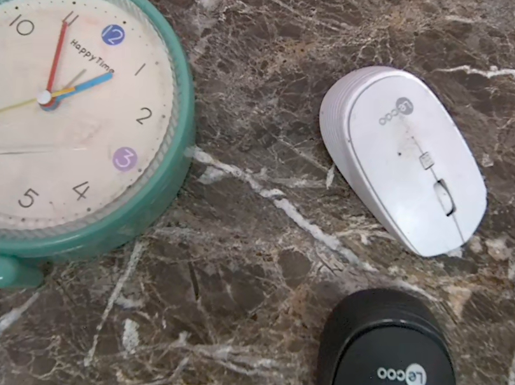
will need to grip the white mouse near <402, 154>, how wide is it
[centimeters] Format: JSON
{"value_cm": 5.9}
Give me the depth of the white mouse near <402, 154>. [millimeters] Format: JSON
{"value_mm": 201}
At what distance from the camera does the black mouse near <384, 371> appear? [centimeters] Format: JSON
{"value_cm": 17.2}
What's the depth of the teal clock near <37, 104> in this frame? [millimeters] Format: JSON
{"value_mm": 187}
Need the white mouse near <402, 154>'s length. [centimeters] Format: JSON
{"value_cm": 9.7}
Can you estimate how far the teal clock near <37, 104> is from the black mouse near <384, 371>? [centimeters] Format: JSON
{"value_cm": 18.1}
